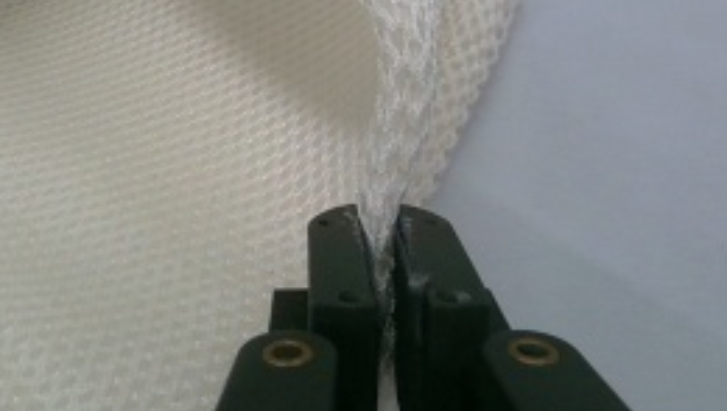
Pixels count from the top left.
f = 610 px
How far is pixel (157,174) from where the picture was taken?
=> 16.0 centimeters
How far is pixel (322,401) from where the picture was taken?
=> 6.3 centimeters
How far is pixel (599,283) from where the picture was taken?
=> 12.6 centimeters
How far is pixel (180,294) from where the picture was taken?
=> 13.6 centimeters
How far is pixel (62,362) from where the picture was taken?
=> 12.6 centimeters
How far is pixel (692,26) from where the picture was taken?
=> 15.5 centimeters
